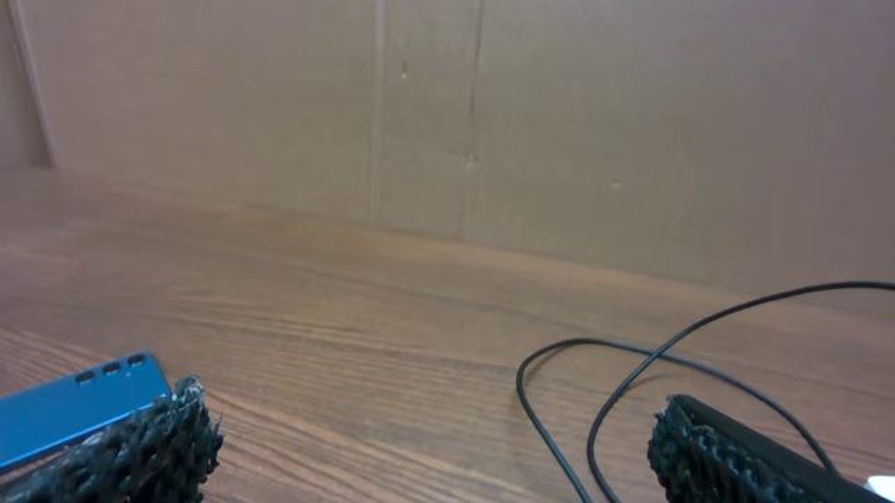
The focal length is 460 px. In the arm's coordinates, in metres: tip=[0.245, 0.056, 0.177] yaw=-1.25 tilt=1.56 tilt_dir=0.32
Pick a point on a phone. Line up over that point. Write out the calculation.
Phone: pixel (70, 411)
Going straight down, the gripper lands: below the picture
Offset right in the picture: about -0.258 m
Offset up in the picture: about 0.171 m
Picture right, in the arm's axes = (cos(yaw), sin(yaw)) = (cos(-1.25), sin(-1.25)) = (0.315, -0.949)
Picture up, in the arm's axes = (-sin(yaw), cos(yaw)) = (0.949, 0.315)
Move = offset right * picture right + offset up * picture up = -0.258 * (0.315, -0.949) + 0.171 * (0.949, 0.315) = (0.081, 0.299) m
Target = tip + move = (0.245, 0.056) + (0.081, 0.299) = (0.326, 0.355) m
Distance to move = sqrt(0.081^2 + 0.299^2) = 0.310 m
Lined up before the move (within 0.02 m)? 0.310 >= 0.02, so no
